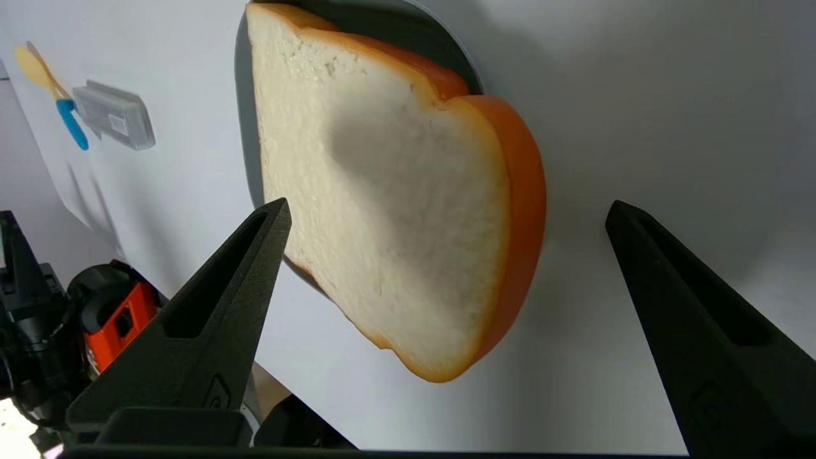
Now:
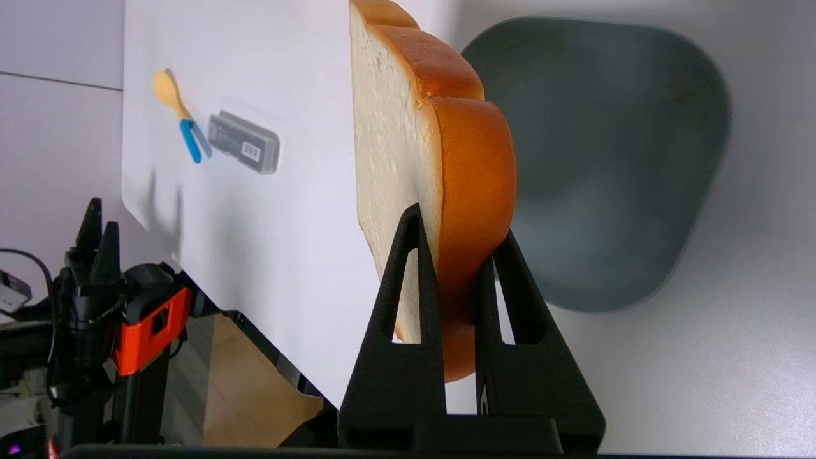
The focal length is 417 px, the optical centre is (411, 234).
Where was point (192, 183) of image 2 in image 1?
[99, 173]
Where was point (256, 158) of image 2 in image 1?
[125, 132]
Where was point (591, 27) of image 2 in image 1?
out of view
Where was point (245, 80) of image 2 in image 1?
[91, 34]
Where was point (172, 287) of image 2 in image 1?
[126, 285]
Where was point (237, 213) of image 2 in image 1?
[144, 198]
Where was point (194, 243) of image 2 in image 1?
[126, 235]
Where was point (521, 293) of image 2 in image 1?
on the gripper
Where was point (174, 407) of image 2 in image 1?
hidden
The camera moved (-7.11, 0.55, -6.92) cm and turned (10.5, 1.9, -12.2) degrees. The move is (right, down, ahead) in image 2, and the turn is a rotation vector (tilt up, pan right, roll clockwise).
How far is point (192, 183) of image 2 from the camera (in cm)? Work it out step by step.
Same point in image 1: (99, 173)
Lens distortion: small
Without the rotation = (99, 173) rotated by (-10.5, -1.9, 12.2) degrees = (97, 183)
Disparity in x = 97 − 192 = -95 px
Pixels from centre = 97 − 411 = -314 px
Depth = (focal length × move right − pixels from centre × move ahead) ÷ disparity = (417 × (-7.11) − (-314) × (-6.92)) ÷ (-95) = (-2964.87 − 2172.88) ÷ (-95) = -5137.75 ÷ (-95) = 54.1 cm
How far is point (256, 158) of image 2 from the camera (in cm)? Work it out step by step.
Same point in image 1: (125, 132)
Lens distortion: small
Without the rotation = (125, 132) rotated by (-10.5, -1.9, 12.2) degrees = (136, 151)
Disparity in x = 136 − 256 = -120 px
Pixels from centre = 136 − 411 = -275 px
Depth = (focal length × move right − pixels from centre × move ahead) ÷ disparity = (417 × (-7.11) − (-275) × (-6.92)) ÷ (-120) = (-2964.87 − 1903) ÷ (-120) = -4867.87 ÷ (-120) = 40.6 cm
